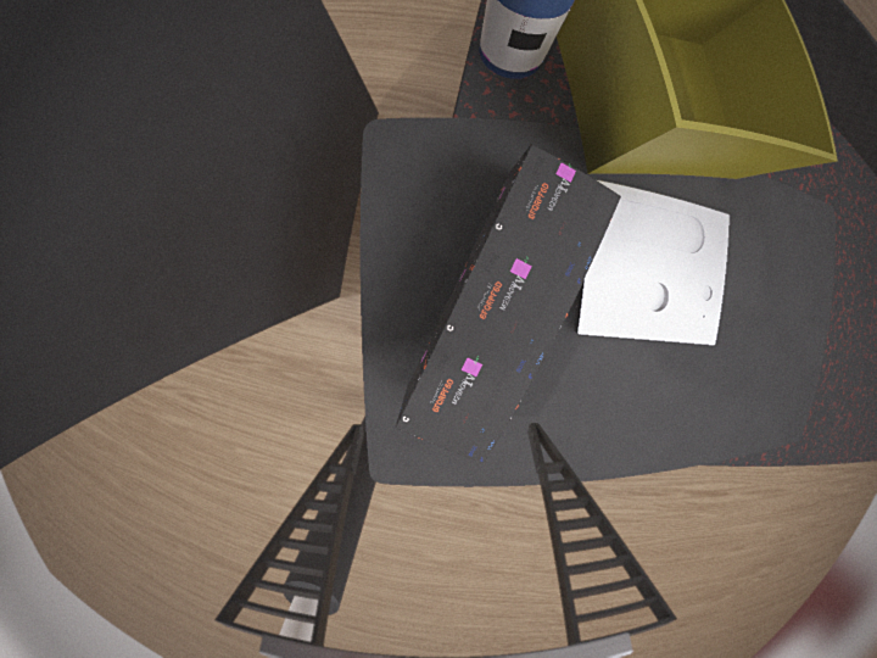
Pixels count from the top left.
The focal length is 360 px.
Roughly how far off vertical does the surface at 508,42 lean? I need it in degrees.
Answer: roughly 0 degrees
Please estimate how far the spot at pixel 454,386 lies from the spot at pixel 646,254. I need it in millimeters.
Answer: roughly 226 millimetres
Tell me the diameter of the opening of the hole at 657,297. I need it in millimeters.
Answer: roughly 30 millimetres
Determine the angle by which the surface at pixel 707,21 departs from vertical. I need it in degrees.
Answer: roughly 0 degrees
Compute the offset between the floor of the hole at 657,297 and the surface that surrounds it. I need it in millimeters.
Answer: roughly 10 millimetres
